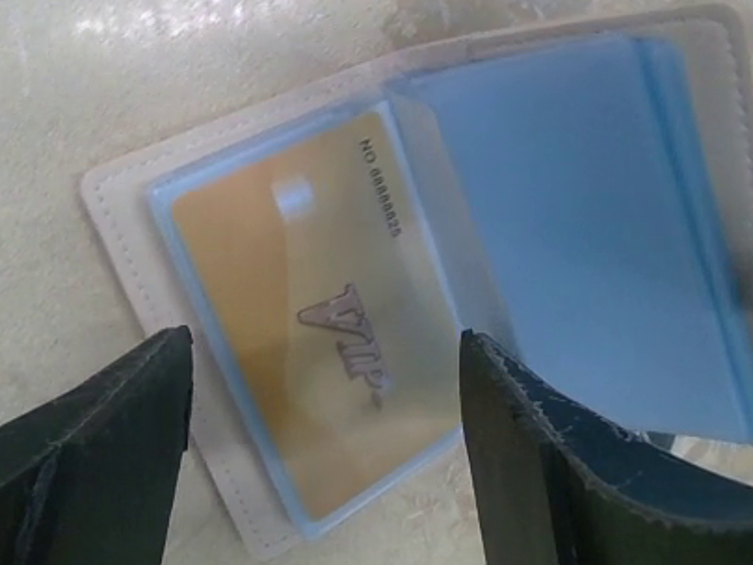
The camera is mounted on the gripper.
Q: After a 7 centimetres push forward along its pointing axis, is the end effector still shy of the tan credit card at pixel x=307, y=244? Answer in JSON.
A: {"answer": false}
